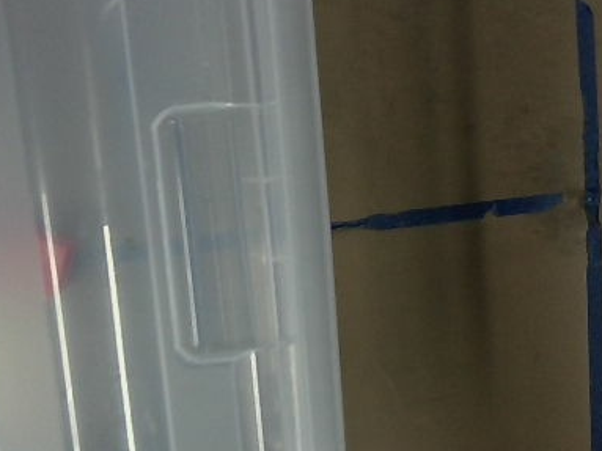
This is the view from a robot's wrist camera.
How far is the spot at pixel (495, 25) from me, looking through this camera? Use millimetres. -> 427 millimeters
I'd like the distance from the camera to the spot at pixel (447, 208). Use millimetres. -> 435 millimeters
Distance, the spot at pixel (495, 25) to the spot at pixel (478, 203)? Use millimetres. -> 101 millimeters
